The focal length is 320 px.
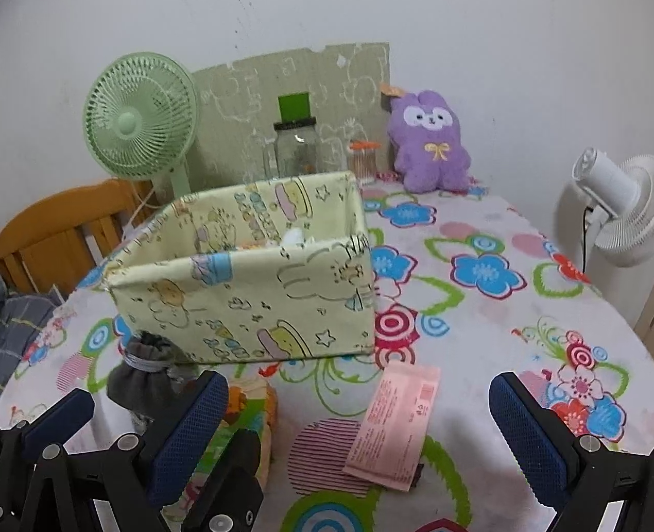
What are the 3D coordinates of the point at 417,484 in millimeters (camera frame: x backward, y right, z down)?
(-140, 47, 120)

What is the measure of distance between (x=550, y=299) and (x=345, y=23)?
1.949 ft

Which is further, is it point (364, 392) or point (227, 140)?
point (227, 140)

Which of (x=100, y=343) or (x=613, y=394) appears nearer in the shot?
(x=613, y=394)

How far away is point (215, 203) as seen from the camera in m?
0.320

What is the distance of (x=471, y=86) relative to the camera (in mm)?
540

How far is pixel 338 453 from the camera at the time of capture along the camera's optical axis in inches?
6.49

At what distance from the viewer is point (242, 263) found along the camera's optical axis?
0.601 feet

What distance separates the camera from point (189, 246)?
322 mm

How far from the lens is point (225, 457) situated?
87mm

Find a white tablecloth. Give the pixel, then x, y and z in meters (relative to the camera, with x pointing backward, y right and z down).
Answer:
[489, 322], at (-0.238, 0.135, 0.047)

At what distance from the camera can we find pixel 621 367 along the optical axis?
161 mm

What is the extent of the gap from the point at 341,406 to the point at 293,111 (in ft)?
1.469

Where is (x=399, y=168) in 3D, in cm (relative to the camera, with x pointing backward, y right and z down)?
(-53.2, 12.4, -17.3)

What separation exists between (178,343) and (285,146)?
37.5 cm

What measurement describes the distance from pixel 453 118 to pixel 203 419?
1.954ft

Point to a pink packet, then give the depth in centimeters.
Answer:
[394, 426], 16.7 centimeters

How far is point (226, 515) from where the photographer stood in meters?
0.063
